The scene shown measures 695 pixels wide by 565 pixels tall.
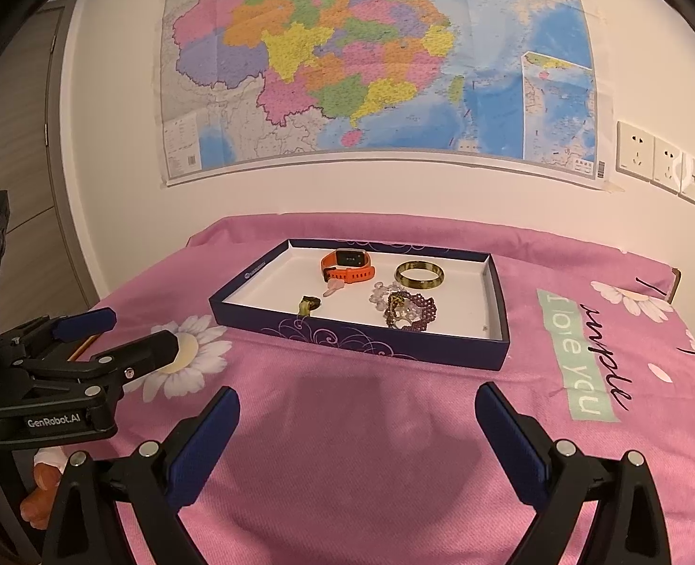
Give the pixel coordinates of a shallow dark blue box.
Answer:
(354, 342)

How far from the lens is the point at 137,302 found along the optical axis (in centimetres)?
36.5

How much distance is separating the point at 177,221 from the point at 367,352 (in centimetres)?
66.7

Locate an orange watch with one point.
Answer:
(348, 267)

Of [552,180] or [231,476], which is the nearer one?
[231,476]

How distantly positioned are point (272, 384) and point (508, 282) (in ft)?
1.00

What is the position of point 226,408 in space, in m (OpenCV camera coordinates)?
(-0.044, 0.045, 0.091)

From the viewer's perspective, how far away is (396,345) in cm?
23.3

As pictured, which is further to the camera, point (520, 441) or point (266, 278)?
point (266, 278)

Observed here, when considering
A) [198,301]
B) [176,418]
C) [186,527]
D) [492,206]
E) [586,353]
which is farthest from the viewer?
[492,206]

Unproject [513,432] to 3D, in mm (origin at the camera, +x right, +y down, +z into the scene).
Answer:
(51, 45, 69)

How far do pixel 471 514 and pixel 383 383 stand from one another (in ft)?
0.40

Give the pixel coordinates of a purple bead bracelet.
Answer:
(414, 311)

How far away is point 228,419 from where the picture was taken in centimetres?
9.0

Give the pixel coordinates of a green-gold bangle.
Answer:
[419, 273]

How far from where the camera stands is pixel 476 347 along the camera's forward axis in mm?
208

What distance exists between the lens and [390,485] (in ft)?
0.46

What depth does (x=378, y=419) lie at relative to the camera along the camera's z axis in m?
0.19

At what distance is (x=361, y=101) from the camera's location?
407 mm

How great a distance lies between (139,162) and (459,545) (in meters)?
0.98

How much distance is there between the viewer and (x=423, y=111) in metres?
0.39
